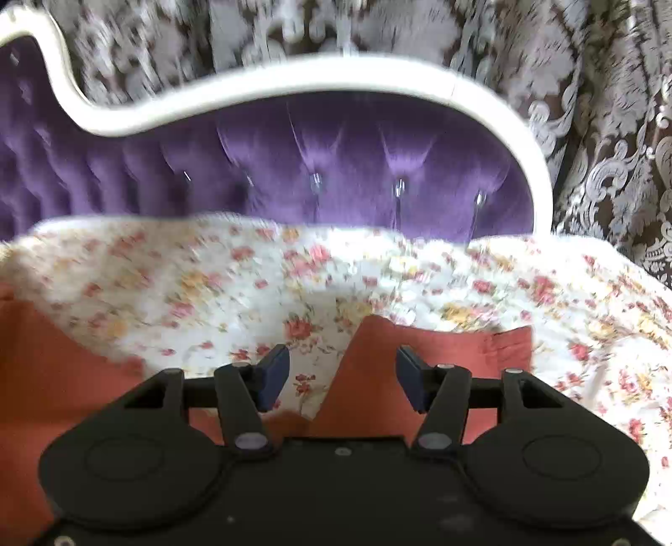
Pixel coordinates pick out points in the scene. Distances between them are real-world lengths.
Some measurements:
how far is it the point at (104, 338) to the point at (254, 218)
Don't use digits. twenty-two centimetres
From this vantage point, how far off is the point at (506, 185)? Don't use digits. thirty-two centimetres
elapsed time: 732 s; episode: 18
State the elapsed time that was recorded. The elapsed time recorded is 732 s.
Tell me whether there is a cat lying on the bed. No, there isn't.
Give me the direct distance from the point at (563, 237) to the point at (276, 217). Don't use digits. thirty-nine centimetres
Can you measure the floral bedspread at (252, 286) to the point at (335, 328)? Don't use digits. nine centimetres
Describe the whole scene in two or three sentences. A bed with a tufted purple headboard in a curved white frame stands in front of patterned curtains. Its bedding is white with a floral print, and a rust-coloured cloth lies on top. Black gripper jaws are visible along the bottom of the view.
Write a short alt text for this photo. A black gripper faces a rust-coloured cloth on a floral bed with a purple tufted headboard.
